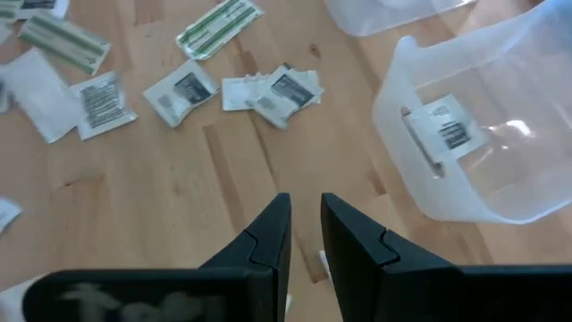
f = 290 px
1. For alignment with the white packet at (188, 88), would you move the gripper left or right?
left
2. In order to align with the bin at (497, 71), should the arm translate left or right?
right
3. Robot, how far up or down in your own frame do you need to shift to line up with the white packet at (188, 88) (cm)? Positive means down.
-2
4. To line the tool tip up with the bin at (497, 71), do you move up or down in the image?
up
